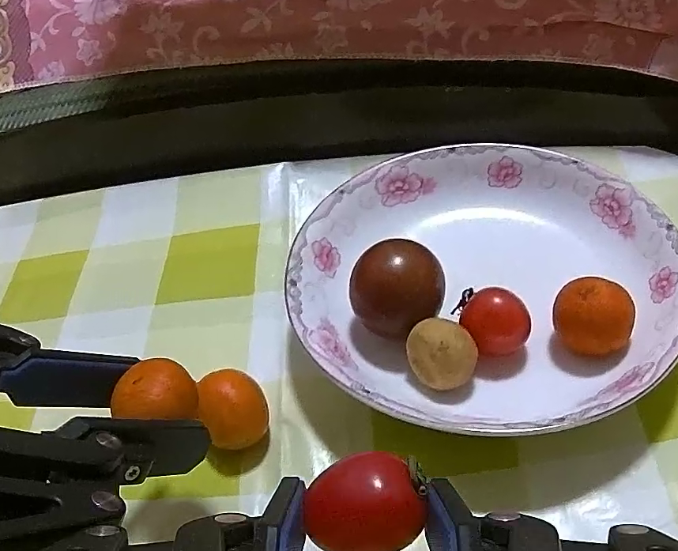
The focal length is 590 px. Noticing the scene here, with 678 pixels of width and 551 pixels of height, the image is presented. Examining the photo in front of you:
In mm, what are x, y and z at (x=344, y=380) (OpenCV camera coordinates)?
(2, 39, 213)

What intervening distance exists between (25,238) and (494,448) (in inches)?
13.05

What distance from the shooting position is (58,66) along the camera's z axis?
36.1cm

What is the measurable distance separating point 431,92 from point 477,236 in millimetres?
102

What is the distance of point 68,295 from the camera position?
1.053 feet

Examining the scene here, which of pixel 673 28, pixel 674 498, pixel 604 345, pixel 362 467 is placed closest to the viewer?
pixel 362 467

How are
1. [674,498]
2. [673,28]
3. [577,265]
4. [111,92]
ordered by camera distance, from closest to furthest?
1. [674,498]
2. [577,265]
3. [673,28]
4. [111,92]

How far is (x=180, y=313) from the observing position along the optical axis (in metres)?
0.30

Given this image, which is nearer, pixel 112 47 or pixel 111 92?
pixel 112 47

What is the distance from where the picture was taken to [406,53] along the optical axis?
341 millimetres

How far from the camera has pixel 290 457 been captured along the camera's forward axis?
0.23m

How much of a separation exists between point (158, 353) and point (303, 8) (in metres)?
0.21

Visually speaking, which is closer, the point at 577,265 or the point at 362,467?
the point at 362,467

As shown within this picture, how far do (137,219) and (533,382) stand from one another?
0.851 feet

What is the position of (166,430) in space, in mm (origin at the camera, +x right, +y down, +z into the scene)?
(-52, 45, 165)

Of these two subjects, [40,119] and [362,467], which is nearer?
[362,467]

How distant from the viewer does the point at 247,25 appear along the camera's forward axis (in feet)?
1.10

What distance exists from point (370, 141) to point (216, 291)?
138 millimetres

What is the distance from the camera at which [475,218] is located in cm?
30.8

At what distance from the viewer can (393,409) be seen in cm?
19.9

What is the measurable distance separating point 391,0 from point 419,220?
13.7 cm

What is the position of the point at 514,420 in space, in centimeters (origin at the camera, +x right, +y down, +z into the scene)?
(6.6, 5.4, 21.0)

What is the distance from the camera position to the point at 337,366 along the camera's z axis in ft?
0.73
